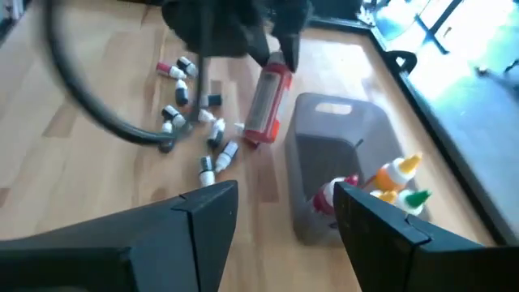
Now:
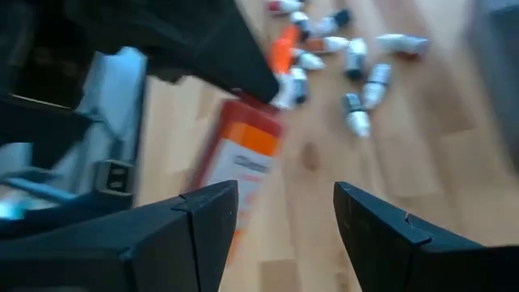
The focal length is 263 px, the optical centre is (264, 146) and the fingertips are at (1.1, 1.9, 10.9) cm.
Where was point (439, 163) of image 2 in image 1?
[256, 222]
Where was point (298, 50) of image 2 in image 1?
[174, 110]
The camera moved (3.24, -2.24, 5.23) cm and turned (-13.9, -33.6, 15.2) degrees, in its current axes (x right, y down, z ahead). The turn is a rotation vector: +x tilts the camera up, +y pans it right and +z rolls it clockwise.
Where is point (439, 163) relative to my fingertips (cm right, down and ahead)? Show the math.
In image 1: (256, 222)
Lens distortion: small
Corrected for the turn = (256, 222) rotated by (13.9, 33.6, -15.2) degrees = (439, 139)
Shift in y = 139 - 163 = -24 px
Pixels from centre = 139 - 146 = -7 px
Depth = (focal length × move down - pixels from centre × move ahead) / shift = (263 × (-2.24) - (-7) × 5.23) / (-24) = (-589.12 - (-36.61)) / (-24) = -552.51 / (-24) = 23.0 cm
Right of the camera ≈ 15.5 cm
Down from the camera ≈ 1.5 cm
Offset = (right, down, depth) - fingertips = (15.5, 1.5, 23.0) - (1.1, 1.9, 10.9) = (14.4, -0.4, 12.1) cm
Between the fingers? no
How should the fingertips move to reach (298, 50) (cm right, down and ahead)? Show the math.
In image 1: (174, 110)
Lens distortion: small
Corrected for the turn = (174, 110) rotated by (13.9, 33.6, -15.2) degrees = (316, 48)
Shift in x = 316 - 298 = 18 px
Pixels from centre = 316 - 264 = 52 px
Depth = (focal length × move right - pixels from centre × move ahead) / shift = (263 × 3.24 - 52 × 5.23) / 18 = (852.12 - 271.96) / 18 = 580.16 / 18 = 32.2 cm
Right of the camera = (x - centre x) × depth / focal length = (298 - 264) × 32.2 / 263 = 4.2 cm
Down from the camera = (y - centre y) × depth / focal length = (50 - 146) × 32.2 / 263 = -11.8 cm
Offset = (right, down, depth) - fingertips = (4.2, -11.8, 32.2) - (1.1, 1.9, 10.9) = (3.1, -13.7, 21.3) cm
Between the fingers? no
